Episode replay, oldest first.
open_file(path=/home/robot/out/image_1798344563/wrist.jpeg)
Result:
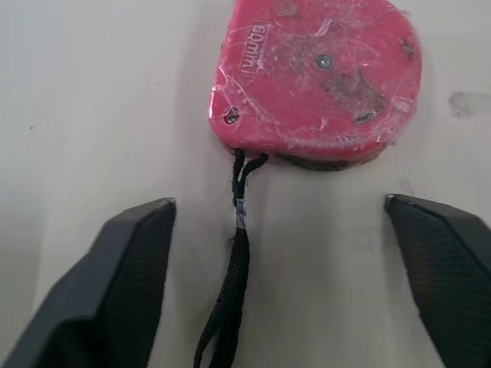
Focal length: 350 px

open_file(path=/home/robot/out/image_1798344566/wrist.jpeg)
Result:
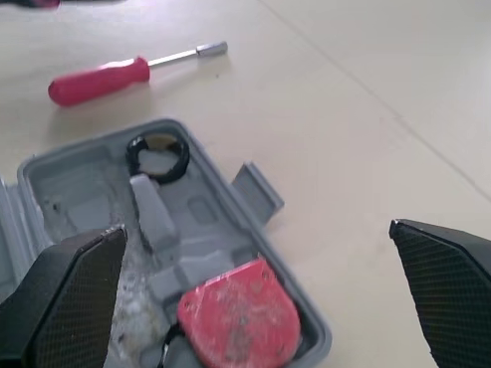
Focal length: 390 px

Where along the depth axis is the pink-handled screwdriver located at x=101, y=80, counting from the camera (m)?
0.329 meters

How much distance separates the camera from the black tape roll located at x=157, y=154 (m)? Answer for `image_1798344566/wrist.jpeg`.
0.287 meters

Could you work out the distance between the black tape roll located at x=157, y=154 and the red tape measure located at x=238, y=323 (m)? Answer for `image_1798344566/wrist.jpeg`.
0.141 meters

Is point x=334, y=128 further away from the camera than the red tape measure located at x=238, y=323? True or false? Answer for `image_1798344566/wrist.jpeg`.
true

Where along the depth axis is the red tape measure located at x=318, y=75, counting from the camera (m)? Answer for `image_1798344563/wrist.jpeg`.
0.102 meters

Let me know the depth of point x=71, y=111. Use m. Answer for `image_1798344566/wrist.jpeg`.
0.321 meters

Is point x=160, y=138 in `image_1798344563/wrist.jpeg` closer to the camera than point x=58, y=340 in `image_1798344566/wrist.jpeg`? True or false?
false

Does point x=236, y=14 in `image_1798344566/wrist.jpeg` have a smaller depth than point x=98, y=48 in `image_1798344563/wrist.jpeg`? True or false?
false

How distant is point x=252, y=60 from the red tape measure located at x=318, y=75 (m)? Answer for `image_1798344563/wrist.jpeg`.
0.020 meters

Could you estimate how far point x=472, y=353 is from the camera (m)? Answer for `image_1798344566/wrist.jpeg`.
0.073 meters

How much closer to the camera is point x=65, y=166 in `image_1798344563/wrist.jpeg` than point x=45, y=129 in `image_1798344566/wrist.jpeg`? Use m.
0.193 meters

